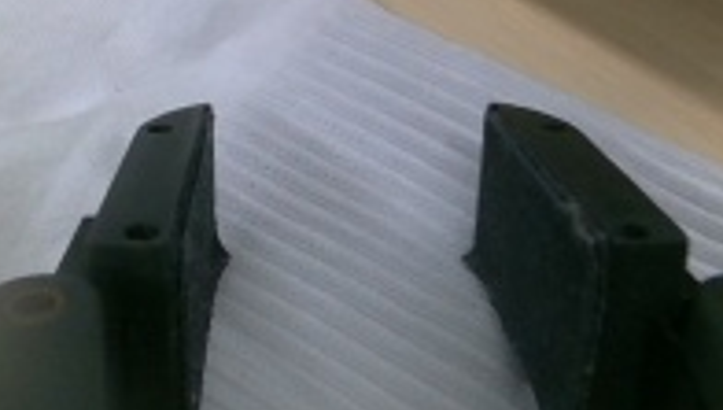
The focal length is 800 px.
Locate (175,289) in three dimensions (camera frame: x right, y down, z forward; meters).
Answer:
(-0.016, 0.007, 0.070)

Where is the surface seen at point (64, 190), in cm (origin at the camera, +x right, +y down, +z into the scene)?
(-4.0, -0.2, 10.4)

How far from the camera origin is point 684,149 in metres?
0.12

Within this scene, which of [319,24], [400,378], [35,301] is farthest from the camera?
[319,24]

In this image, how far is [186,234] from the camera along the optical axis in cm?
7.4

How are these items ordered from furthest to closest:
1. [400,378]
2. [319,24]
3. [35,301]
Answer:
[319,24] → [400,378] → [35,301]

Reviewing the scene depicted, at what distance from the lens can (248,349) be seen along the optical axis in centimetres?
9.2

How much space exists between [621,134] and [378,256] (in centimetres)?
4.6

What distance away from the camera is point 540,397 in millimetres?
82

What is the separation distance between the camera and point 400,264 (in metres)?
0.10

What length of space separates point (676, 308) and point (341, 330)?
35 mm

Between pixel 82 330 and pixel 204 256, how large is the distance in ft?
0.08

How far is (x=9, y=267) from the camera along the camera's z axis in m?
0.10

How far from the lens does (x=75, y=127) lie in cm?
11.0

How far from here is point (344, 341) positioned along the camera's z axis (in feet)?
0.30

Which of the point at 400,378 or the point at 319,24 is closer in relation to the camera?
the point at 400,378

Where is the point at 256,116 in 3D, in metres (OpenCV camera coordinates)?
(-0.014, -0.012, 0.107)

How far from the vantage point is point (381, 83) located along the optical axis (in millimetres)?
107

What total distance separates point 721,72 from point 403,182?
0.182 ft

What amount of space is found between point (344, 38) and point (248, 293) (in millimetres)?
40

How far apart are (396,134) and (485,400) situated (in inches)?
1.32

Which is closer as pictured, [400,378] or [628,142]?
[400,378]

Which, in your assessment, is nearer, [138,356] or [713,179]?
[138,356]
